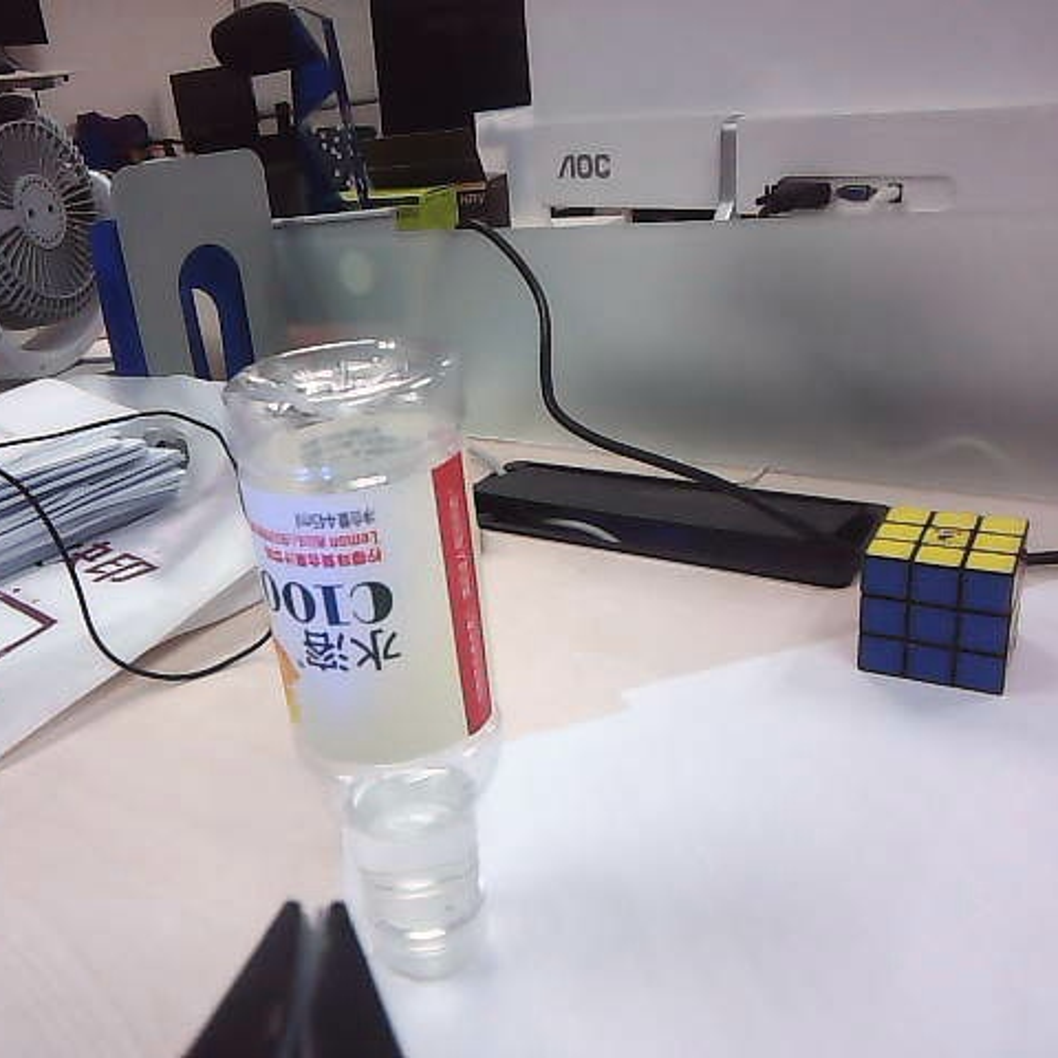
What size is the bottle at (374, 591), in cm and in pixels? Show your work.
True span ≈ 20.2 cm
Edges: (335, 345), (435, 974)
Apparent span = √((435 − 335)² + (974 − 345)²) = 637 px
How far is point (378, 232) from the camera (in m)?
0.784
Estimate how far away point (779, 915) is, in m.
0.333
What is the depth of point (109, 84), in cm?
382.0
